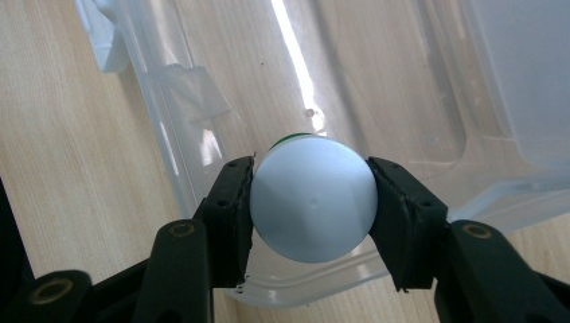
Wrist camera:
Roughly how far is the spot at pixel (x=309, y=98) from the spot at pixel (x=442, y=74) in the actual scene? approximately 10.2cm
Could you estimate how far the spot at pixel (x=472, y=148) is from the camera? approximately 21.8cm
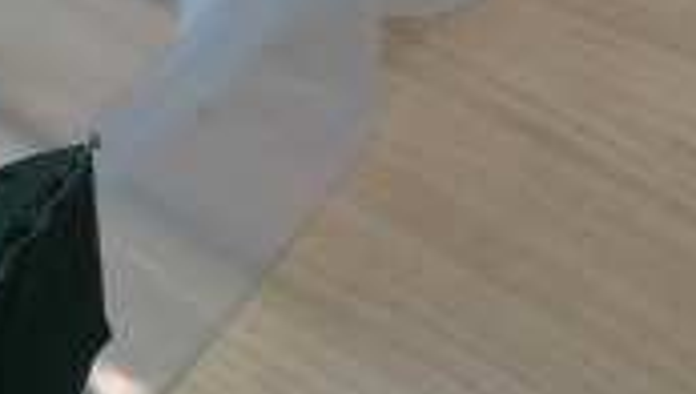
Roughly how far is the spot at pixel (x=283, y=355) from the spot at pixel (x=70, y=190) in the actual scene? approximately 15.6cm
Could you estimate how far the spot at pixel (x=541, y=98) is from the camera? approximately 28.9cm
